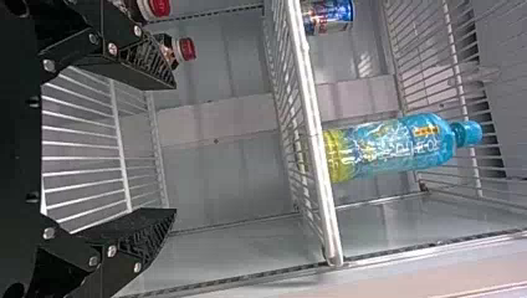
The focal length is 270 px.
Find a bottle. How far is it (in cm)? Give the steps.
Position in the image: (410, 143)
Edge pixels: (400, 118), (408, 169)
Apparent size = √((408 − 400)² + (169 − 118)²) = 52 px
True size ≈ 6.0 cm
Distance from the camera = focal length × true size / apparent size = 270 × 6.0 / 52 = 31.2 cm
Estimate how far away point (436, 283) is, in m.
0.24
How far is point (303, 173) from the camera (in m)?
0.43
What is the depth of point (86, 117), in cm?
60.4
